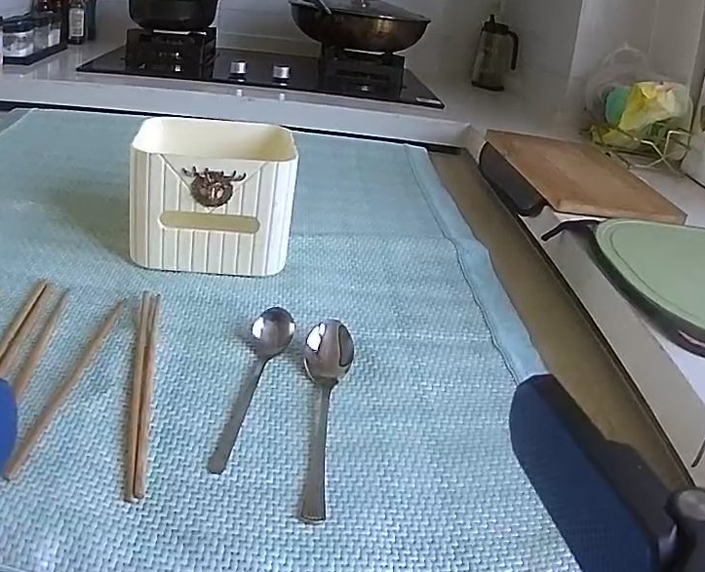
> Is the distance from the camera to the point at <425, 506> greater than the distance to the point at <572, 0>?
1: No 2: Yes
1: No
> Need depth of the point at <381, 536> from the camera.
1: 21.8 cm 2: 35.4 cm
2: 35.4 cm
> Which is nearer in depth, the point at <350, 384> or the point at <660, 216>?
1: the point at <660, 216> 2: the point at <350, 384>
2: the point at <350, 384>
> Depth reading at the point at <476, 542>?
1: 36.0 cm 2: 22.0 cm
1: 36.0 cm
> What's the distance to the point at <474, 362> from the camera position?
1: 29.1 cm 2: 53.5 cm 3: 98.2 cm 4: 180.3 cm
2: 53.5 cm
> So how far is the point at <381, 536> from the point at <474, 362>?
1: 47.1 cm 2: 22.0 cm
2: 22.0 cm
